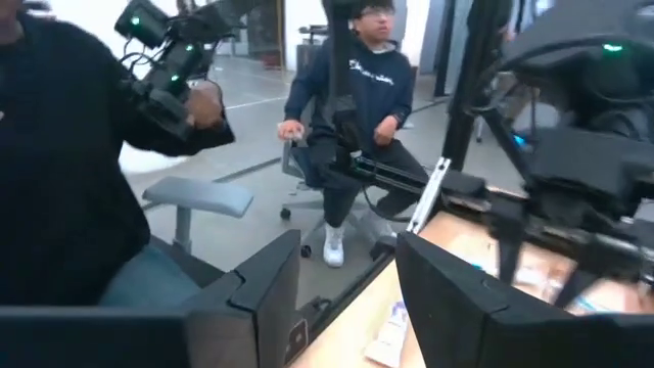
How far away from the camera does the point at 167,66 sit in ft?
1.35

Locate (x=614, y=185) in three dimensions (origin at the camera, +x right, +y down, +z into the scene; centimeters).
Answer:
(17.3, 0.0, 19.5)

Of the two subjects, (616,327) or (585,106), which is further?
(585,106)

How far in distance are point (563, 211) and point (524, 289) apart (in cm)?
28.9

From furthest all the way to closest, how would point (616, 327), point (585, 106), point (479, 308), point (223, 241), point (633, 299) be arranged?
point (223, 241) → point (633, 299) → point (585, 106) → point (479, 308) → point (616, 327)

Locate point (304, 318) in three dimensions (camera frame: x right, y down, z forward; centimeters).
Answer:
(-2.1, 14.0, 35.1)

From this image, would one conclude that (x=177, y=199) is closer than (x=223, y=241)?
Yes

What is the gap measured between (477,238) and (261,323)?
1.908ft

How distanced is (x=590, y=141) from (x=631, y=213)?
0.203ft

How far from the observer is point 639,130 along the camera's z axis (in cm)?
22.4

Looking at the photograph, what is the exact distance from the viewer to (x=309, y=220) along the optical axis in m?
2.01

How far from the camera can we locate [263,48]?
14.850ft

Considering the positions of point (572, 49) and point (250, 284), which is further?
point (572, 49)

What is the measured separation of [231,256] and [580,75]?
169.1 cm

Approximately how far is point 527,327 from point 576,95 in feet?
0.83

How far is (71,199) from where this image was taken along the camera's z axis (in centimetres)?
46.3

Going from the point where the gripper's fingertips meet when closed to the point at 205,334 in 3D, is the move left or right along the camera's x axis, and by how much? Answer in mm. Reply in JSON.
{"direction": "left", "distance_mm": 25}

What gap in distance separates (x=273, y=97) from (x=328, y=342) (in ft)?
12.86

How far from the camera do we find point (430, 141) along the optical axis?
298.0 centimetres

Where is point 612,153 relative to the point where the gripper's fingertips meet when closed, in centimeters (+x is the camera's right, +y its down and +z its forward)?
(16.4, -3.8, 8.9)

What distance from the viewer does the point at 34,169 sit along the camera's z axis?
41.6 cm

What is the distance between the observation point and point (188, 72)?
1.391 ft

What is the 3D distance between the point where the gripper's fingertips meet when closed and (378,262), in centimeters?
41.2

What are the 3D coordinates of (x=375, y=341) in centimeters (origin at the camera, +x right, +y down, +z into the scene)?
(5.9, 18.0, 38.0)

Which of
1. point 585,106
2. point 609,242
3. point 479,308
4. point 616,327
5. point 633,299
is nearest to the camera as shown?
point 616,327

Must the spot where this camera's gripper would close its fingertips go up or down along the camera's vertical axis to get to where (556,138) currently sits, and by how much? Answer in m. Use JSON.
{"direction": "up", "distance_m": 0.051}

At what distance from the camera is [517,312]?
0.191 ft
